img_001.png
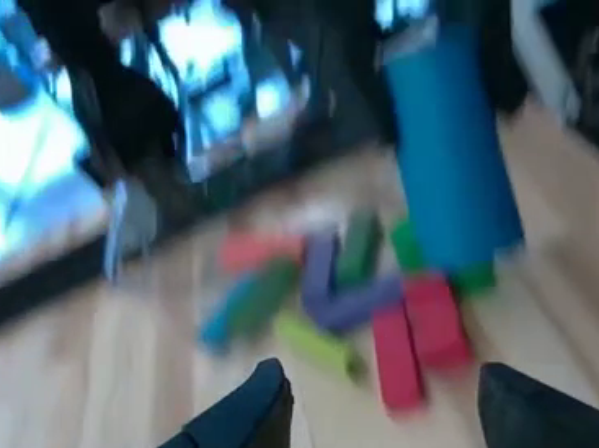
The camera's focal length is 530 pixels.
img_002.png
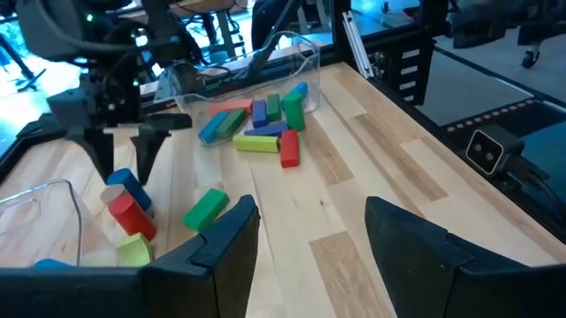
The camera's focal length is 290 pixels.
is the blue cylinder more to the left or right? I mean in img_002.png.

left

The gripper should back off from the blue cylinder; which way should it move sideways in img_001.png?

left

